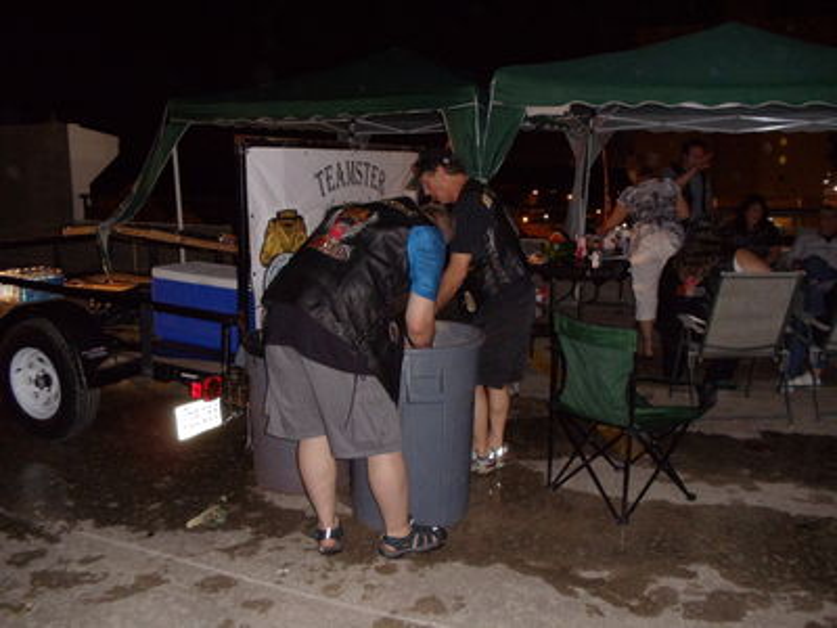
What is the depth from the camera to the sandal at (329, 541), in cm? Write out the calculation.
Opposite edges: (328, 527), (328, 555)
Actual span across the line of sight ≈ 11.8 cm
Span in pixels = 555 − 527 = 28 px
Focal length ≈ 1060 px
Depth = focal length × actual span / span in pixels = 1060 × 11.8 / 28 = 446.7 cm
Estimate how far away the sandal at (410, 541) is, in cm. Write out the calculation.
Opposite edges: (379, 547), (446, 531)
Actual span across the line of sight ≈ 28.9 cm
Span in pixels = √((446 − 379)² + (547 − 531)²) = 69 px
Depth = focal length × actual span / span in pixels = 1060 × 28.9 / 69 = 444.0 cm
